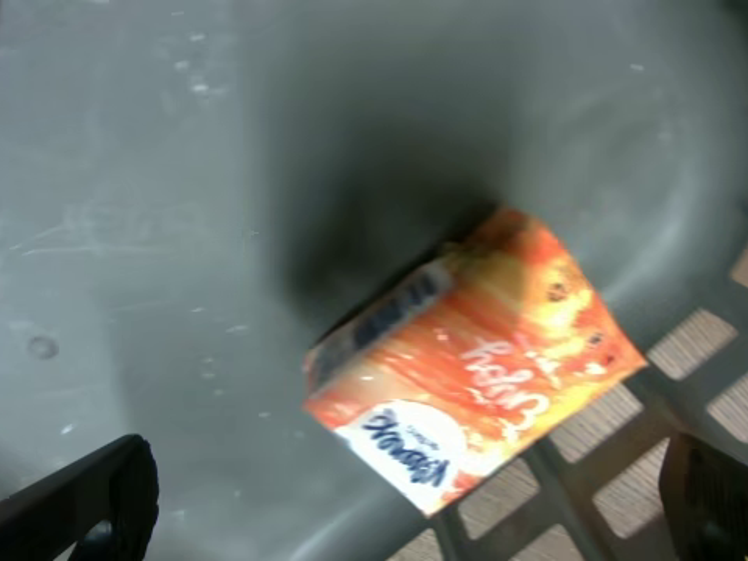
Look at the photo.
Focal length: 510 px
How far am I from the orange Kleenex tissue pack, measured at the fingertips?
Approximately 35mm.
